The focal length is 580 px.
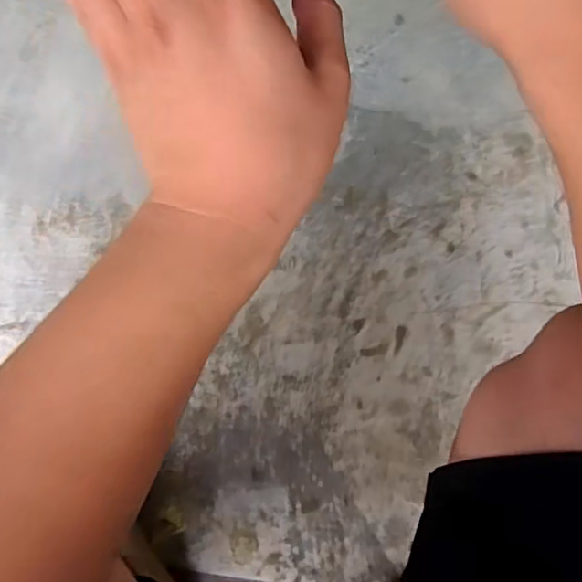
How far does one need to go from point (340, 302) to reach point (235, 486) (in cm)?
23.2

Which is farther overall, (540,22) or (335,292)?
(335,292)

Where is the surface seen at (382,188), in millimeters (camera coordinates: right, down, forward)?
(114, -126, 699)

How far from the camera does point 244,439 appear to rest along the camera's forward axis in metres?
0.700

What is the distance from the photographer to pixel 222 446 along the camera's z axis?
70.0cm

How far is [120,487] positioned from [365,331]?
19.49 inches

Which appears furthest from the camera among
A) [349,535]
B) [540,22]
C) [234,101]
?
[349,535]

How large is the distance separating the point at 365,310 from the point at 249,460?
0.211 m

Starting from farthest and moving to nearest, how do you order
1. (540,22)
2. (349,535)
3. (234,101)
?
(349,535), (234,101), (540,22)

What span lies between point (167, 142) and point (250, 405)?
1.655ft

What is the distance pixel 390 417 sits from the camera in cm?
68.7

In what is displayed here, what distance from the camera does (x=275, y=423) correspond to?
69.8cm

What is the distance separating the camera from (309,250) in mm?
704

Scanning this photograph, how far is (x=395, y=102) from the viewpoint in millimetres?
705

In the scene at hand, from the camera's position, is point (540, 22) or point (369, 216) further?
point (369, 216)

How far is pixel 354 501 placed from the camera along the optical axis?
688 mm

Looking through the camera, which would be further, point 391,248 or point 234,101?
point 391,248

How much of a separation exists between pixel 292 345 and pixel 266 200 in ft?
1.594

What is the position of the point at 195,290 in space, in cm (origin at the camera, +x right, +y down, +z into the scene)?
(-3.2, -0.1, 22.2)

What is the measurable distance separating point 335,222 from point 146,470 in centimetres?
49.8

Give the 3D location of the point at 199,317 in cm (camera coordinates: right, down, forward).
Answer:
(-3.1, 0.9, 22.5)

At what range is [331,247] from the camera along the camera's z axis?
70.3 centimetres

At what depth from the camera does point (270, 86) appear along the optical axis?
217mm
